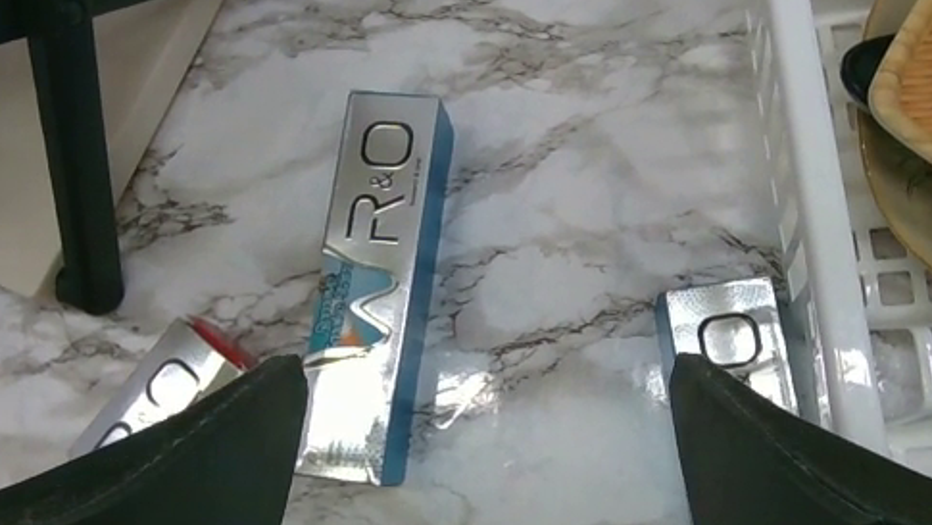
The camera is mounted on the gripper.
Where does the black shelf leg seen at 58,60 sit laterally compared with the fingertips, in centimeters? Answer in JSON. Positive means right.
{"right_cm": -18.8}
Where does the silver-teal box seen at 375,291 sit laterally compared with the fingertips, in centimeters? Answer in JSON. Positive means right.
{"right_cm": -5.7}
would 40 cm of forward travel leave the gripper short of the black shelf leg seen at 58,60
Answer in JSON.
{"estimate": false}
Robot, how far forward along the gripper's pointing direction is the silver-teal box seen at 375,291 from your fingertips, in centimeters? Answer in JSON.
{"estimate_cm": 13.9}
